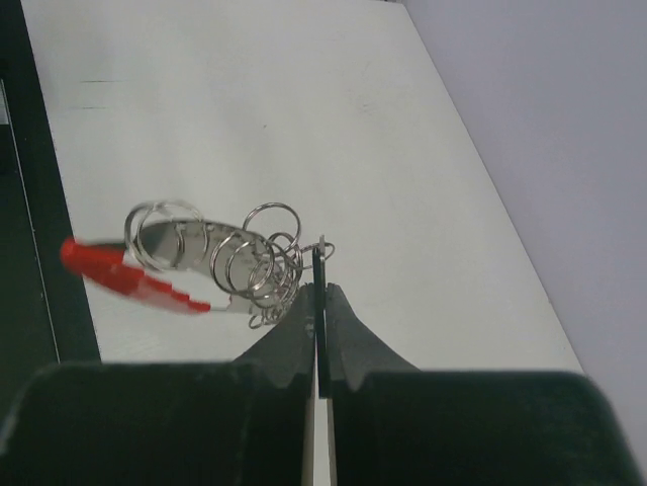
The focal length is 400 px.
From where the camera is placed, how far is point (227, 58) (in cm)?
60.8

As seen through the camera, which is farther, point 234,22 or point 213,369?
point 234,22

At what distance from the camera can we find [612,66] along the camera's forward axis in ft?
1.823

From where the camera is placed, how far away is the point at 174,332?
43.9 centimetres

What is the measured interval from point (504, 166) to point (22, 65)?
2.463 feet

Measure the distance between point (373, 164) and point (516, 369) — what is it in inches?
15.67

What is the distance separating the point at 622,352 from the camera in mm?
623

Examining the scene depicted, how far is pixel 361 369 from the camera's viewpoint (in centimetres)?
7.5

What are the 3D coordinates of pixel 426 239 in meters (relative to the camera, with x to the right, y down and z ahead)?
(0.164, -0.014, 0.639)

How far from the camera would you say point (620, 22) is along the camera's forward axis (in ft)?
1.767

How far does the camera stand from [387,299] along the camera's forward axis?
0.569 meters

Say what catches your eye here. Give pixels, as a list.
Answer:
- silvery tag (172, 241)

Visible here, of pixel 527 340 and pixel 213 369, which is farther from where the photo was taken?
pixel 527 340

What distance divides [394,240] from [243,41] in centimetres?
40.3

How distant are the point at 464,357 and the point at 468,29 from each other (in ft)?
1.945

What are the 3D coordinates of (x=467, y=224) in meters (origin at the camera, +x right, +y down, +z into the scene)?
(0.250, -0.042, 0.690)

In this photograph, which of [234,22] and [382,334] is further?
[234,22]

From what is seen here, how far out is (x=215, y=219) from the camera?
50.4 cm
